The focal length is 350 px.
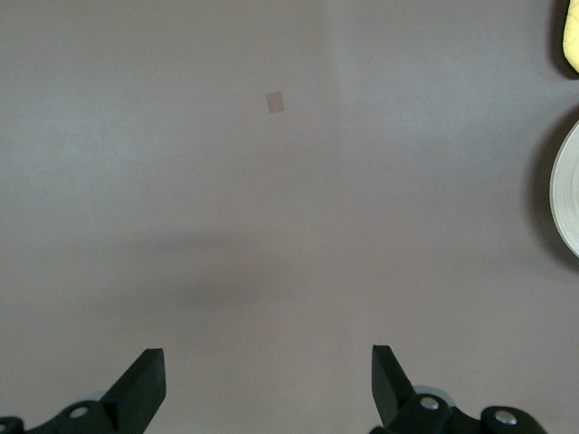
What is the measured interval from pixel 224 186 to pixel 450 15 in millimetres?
425

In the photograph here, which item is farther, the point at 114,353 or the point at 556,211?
the point at 114,353

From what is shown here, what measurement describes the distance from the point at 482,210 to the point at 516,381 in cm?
30.4

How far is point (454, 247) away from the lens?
0.562 meters

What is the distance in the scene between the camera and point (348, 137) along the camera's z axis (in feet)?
1.787

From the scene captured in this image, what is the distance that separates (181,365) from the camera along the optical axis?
24.52 inches

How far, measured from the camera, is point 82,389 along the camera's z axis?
642mm

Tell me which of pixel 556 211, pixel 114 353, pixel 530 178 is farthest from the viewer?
pixel 114 353

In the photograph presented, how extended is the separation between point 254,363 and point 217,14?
1.872ft

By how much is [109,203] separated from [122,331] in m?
0.228

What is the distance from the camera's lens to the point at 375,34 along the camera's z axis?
519 millimetres

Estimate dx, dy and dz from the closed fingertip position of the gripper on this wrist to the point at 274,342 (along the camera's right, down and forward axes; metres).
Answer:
(-0.020, 0.147, 0.441)

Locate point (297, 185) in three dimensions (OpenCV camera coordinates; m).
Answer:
(0.008, -0.056, 0.560)

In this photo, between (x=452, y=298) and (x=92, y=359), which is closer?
(x=452, y=298)

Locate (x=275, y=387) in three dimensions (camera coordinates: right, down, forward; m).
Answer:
(-0.030, 0.296, 0.619)

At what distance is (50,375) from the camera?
2.105ft

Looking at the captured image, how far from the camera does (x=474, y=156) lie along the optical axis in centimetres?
53.8

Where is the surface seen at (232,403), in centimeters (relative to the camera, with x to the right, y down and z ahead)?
(-10.7, 33.0, 62.9)

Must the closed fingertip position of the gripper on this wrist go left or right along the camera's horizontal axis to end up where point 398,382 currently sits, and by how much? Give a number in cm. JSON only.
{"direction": "right", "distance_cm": 4.6}

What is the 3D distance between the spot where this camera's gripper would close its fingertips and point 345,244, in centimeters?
41.9

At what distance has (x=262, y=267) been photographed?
0.585m

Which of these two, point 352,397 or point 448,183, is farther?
point 352,397

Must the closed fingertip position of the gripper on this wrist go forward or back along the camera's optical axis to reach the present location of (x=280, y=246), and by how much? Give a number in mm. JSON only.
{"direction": "forward", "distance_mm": 413}

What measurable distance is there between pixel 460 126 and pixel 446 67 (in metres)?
0.090

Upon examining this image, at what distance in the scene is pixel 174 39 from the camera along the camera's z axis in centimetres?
53.6

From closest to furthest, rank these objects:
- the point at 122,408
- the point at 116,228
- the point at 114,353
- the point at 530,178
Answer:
the point at 122,408
the point at 530,178
the point at 116,228
the point at 114,353

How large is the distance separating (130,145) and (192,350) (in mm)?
366
